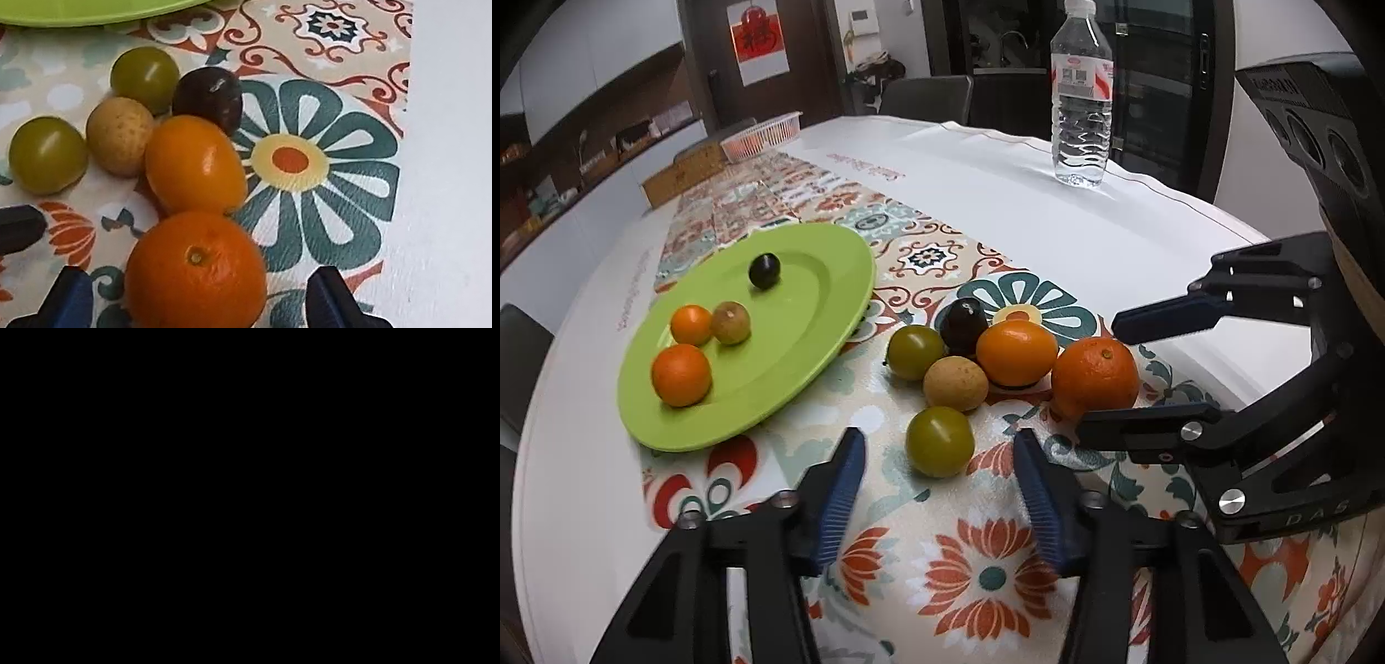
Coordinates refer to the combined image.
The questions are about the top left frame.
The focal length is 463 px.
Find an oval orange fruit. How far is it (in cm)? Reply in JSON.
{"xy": [194, 162], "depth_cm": 13.9}
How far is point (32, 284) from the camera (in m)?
0.142
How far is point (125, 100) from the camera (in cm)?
16.0
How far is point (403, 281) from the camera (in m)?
0.140
